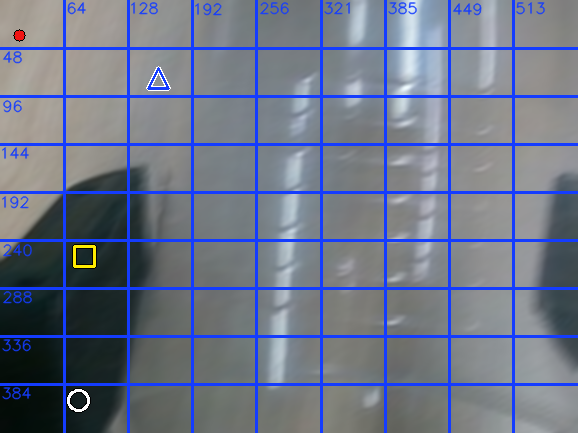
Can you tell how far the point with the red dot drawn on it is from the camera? Maybe 8.7 in.
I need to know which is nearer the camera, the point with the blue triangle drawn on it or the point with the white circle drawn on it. The point with the white circle drawn on it, by the look of it.
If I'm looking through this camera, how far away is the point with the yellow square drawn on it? Roughly 3.1 in.
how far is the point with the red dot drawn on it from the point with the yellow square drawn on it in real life About 6.7 in.
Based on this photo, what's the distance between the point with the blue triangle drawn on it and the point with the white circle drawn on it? Around 5.8 in, point to point.
